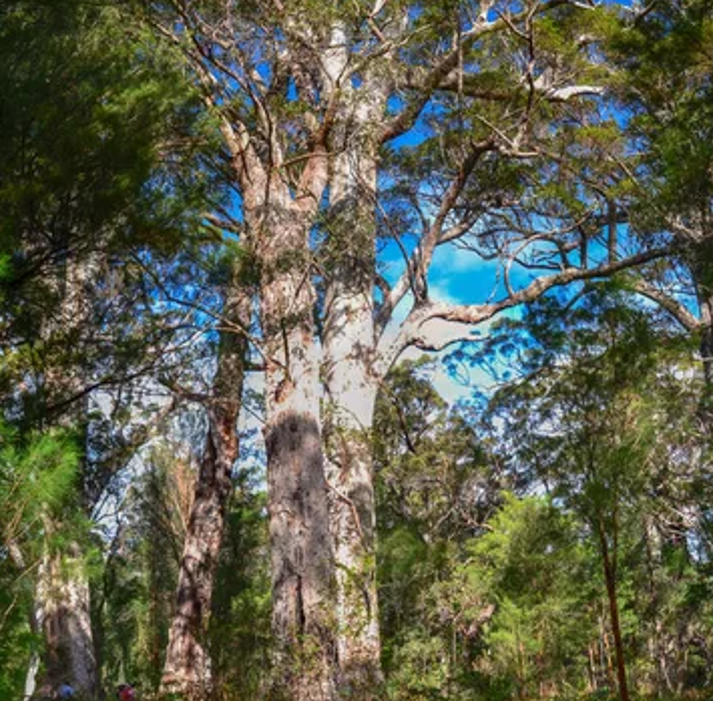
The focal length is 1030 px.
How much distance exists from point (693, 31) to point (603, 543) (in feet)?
20.4

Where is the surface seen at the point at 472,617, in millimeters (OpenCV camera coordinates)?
(2013, 4600, 17885)

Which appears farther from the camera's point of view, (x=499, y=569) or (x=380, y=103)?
(x=499, y=569)

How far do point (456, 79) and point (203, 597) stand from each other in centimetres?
787

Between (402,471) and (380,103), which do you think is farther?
(402,471)

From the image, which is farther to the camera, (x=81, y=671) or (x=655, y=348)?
(x=81, y=671)

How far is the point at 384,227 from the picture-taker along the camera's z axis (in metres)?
14.7

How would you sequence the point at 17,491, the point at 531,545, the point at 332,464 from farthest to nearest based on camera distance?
the point at 531,545
the point at 332,464
the point at 17,491

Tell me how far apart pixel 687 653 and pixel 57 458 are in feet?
89.5

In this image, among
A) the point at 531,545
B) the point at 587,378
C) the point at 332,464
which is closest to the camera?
the point at 587,378

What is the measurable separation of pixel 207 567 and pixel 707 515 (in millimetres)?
6511

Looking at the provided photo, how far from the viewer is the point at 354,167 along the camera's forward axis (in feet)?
43.3

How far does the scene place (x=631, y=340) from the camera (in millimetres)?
9714

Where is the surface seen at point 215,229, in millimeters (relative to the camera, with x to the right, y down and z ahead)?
(-2004, -1724, 14650)

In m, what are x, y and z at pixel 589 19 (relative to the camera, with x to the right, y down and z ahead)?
(3.44, -4.89, 14.94)

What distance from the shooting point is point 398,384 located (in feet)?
69.1

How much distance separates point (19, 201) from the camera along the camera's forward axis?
22.3 ft

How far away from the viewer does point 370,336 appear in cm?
1313

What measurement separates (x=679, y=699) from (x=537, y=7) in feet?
32.9

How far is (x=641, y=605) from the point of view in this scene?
21.9 meters

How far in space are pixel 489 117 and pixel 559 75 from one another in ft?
4.08

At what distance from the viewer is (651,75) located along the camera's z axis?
13050 millimetres

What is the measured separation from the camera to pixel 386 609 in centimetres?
1691
